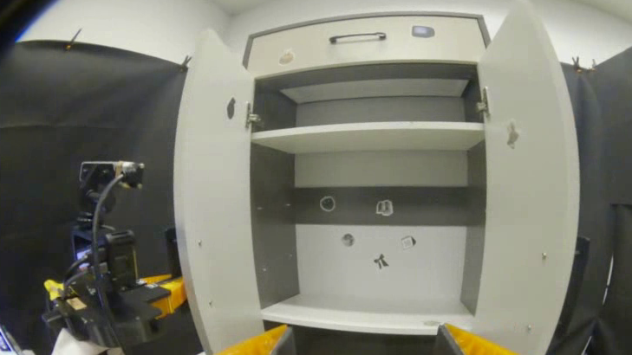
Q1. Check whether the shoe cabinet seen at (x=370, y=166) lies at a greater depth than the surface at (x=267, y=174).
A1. Yes.

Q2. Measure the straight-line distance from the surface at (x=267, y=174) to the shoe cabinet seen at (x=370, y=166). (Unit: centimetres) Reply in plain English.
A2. The vector from the surface at (x=267, y=174) to the shoe cabinet seen at (x=370, y=166) has a length of 27.7 cm.

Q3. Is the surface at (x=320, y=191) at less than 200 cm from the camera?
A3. Yes.

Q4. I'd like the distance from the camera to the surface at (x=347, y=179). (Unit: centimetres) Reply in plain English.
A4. The distance between the lens and the surface at (x=347, y=179) is 76.0 cm.

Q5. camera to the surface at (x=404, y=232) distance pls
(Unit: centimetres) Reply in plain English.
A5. The depth of the surface at (x=404, y=232) is 69.0 cm.

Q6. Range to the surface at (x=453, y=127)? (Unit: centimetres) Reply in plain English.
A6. The z-distance from the camera to the surface at (x=453, y=127) is 41.7 cm.

